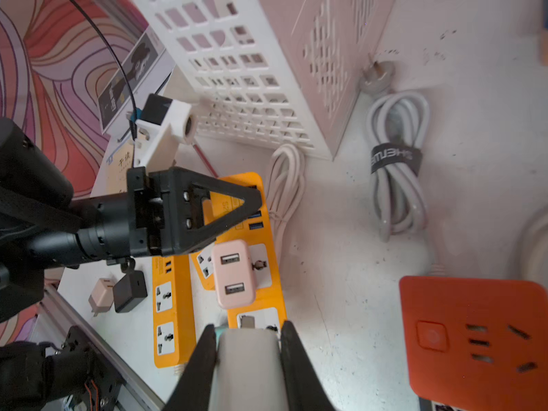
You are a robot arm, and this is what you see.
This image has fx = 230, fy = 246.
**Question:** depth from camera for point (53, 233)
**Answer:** approximately 171 mm

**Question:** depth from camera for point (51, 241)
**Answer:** approximately 171 mm

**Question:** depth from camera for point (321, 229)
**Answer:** approximately 266 mm

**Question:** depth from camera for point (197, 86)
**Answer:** approximately 247 mm

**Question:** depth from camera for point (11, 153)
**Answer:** approximately 128 mm

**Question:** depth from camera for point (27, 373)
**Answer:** approximately 288 mm

